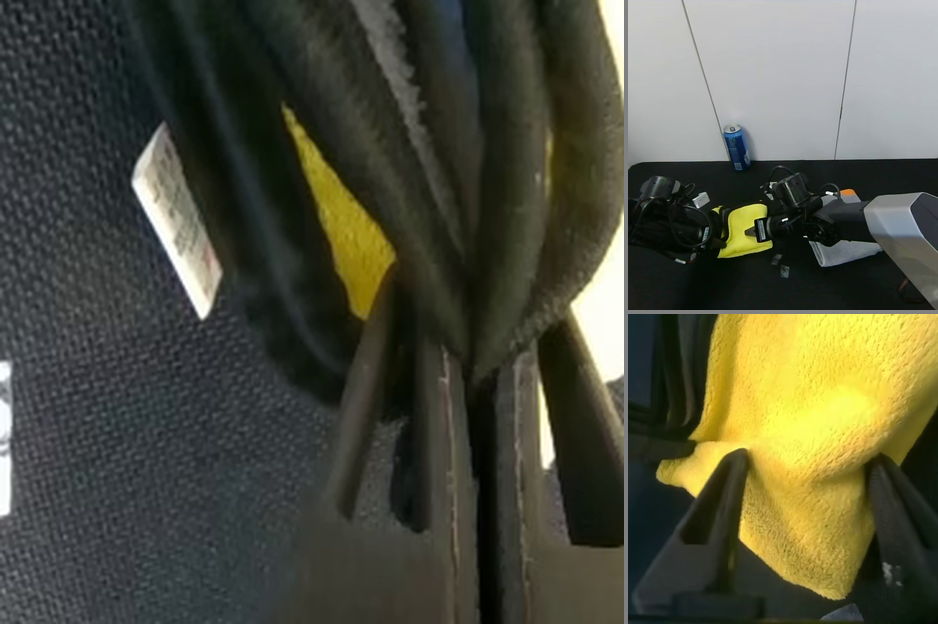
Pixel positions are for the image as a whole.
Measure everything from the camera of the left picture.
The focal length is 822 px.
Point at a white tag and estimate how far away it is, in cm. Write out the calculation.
Pixel: (173, 219)
Edge pixels: (145, 145), (210, 313)
Size in the image = sqrt((210 - 145)^2 + (313 - 145)^2) = 180 px
Actual size: about 2.7 cm
Depth = focal length * actual size / size in the image = 822 * 2.7 / 180 = 12.3 cm
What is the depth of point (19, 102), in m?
0.107
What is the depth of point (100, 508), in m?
0.130
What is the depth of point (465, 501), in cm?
9.7
